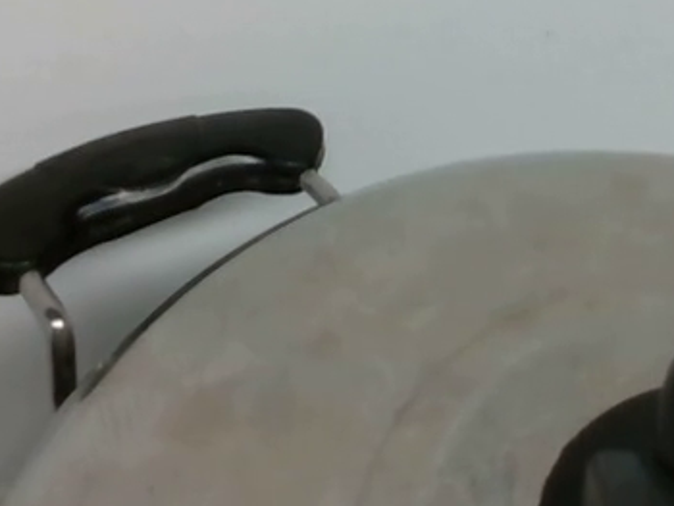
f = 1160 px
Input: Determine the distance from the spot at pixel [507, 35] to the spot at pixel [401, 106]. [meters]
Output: 0.032
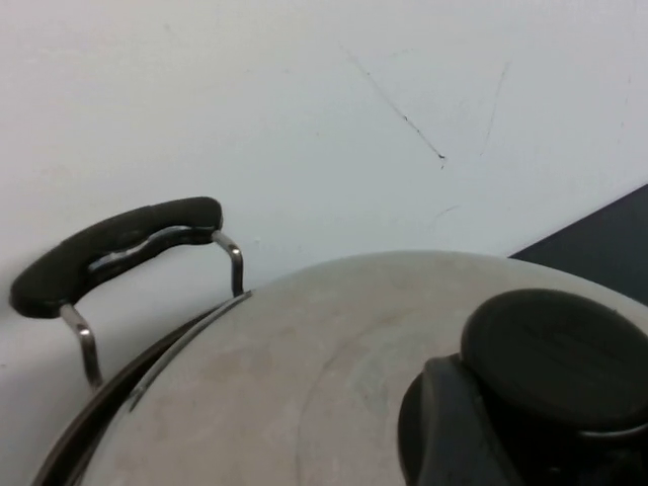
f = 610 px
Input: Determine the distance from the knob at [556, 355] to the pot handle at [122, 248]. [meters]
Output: 0.159
